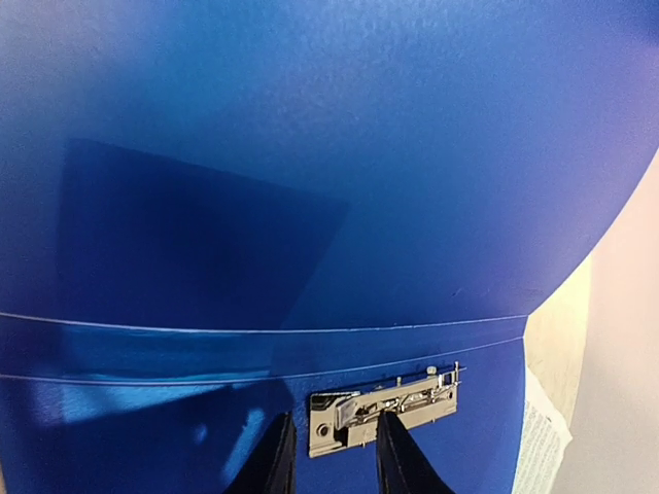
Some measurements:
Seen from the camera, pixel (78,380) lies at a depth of 7.5 cm.
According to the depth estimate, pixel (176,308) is 8.8 cm from the camera.
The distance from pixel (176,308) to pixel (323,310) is 5.1 cm.
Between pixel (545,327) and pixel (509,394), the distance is 9.8 cm.
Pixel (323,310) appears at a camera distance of 12.0 cm.
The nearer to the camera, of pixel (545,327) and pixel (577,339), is pixel (545,327).
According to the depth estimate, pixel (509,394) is 22.9 cm from the camera.
